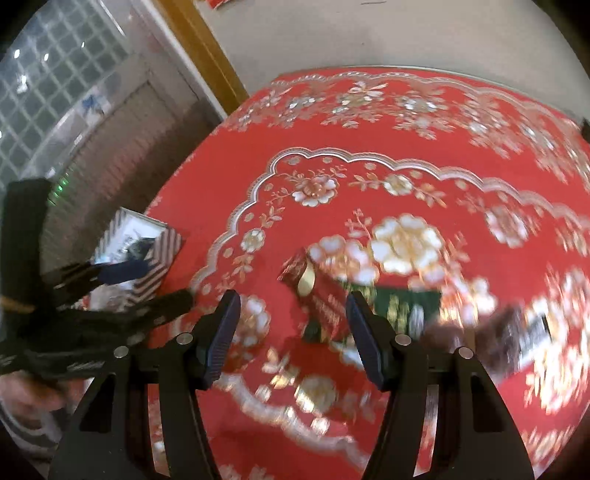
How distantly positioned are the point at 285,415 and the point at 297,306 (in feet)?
0.294

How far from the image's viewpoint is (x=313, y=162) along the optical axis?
0.255m

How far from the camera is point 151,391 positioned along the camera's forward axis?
0.583ft

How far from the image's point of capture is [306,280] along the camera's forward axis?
170 millimetres

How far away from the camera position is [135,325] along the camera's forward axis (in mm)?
100

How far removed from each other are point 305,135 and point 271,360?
27.4 centimetres

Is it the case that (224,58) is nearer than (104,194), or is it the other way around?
(104,194)

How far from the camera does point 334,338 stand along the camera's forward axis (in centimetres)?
14.0

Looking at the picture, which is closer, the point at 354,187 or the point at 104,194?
the point at 354,187

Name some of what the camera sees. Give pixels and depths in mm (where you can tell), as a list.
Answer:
- striped box [148,251]
- red snack packet [317,292]: 161 mm
- green packet [402,307]: 137 mm
- dark brown snack bag [498,332]

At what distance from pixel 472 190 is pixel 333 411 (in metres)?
0.226

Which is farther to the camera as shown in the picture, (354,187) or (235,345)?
(354,187)

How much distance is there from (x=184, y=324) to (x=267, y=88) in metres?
0.527

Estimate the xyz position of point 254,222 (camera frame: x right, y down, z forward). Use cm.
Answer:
(-4.0, -2.0, 24.0)

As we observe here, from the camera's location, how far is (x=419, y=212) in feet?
0.579

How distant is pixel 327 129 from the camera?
28.0 cm

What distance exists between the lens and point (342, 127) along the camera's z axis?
27.2 centimetres

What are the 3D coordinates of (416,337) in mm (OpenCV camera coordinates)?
(82, 63, 124)
